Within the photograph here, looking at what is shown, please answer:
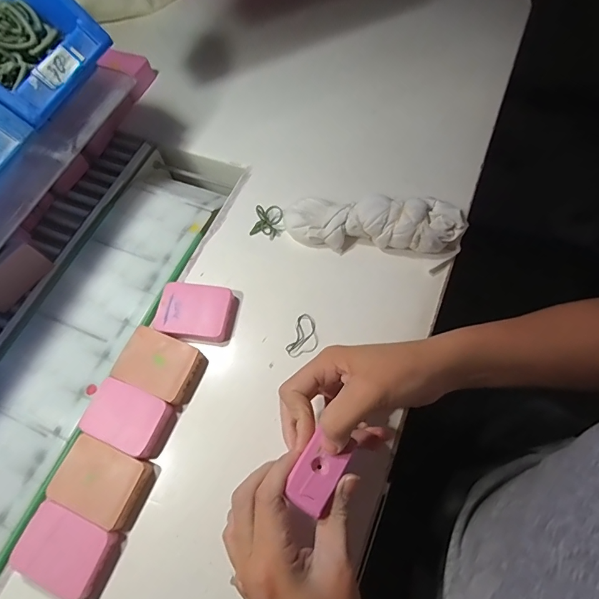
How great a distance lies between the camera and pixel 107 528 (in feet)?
1.057

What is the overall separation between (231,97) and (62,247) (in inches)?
11.91

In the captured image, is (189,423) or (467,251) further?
(467,251)

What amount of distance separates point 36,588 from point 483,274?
1.132 metres

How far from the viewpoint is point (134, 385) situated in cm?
36.8

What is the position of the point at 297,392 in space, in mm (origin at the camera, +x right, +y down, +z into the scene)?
(-1, 66, 290)

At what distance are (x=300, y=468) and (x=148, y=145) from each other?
1.440ft

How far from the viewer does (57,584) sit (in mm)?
309

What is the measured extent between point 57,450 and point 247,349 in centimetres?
18.7

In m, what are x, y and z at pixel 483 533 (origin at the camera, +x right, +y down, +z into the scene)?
(0.140, 0.179, 0.309)

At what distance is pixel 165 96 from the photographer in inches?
22.08

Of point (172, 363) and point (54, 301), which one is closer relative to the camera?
point (172, 363)

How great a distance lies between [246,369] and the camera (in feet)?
1.260

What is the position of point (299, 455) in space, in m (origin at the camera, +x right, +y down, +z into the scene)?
(0.000, 0.109, 0.283)

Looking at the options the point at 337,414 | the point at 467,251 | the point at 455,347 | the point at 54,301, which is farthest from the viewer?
the point at 467,251

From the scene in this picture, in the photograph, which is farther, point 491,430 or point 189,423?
point 491,430

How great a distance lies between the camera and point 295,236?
0.433m

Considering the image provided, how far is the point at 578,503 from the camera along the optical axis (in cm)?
23.3

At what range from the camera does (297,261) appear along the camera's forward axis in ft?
1.413

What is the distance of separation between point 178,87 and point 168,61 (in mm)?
58

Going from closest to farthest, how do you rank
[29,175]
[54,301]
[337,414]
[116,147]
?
[337,414] < [29,175] < [54,301] < [116,147]

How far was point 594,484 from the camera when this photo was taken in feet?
0.765

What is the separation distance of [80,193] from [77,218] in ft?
0.126
